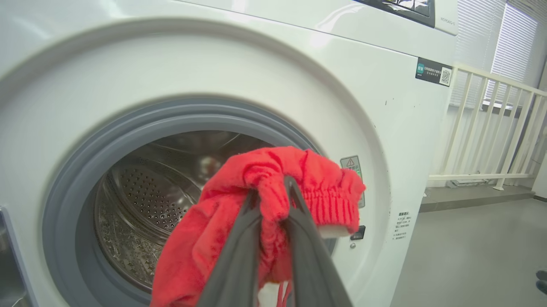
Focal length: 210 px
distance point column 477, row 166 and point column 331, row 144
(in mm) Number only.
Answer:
2051
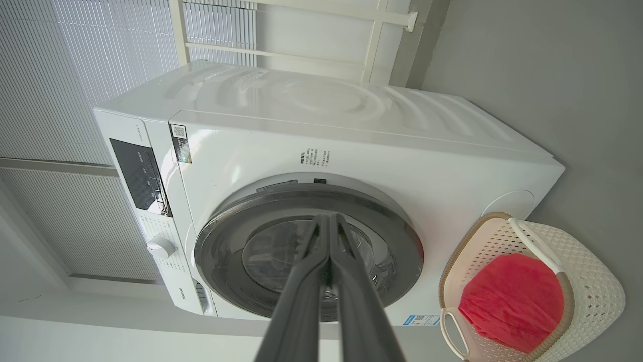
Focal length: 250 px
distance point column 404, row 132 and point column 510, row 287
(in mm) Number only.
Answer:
371
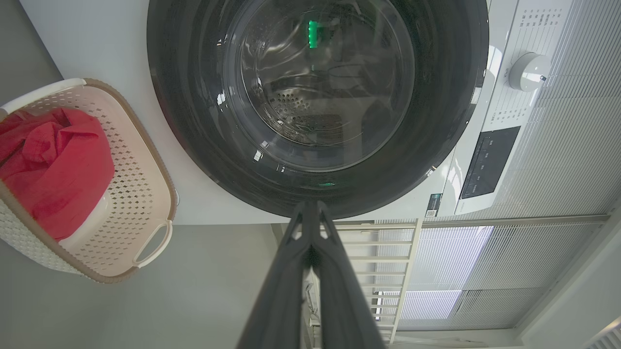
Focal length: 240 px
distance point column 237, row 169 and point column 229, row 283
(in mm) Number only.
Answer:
839
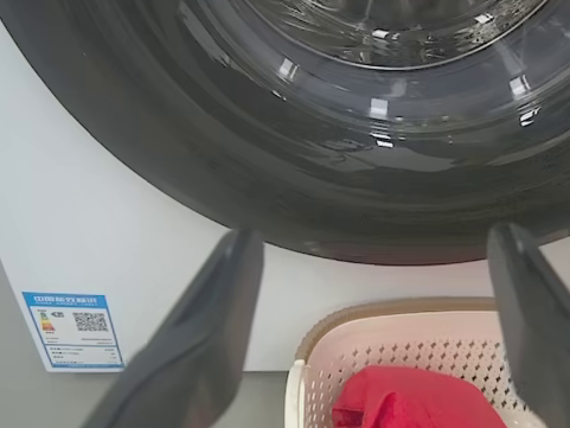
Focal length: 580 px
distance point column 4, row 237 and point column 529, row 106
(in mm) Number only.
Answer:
441
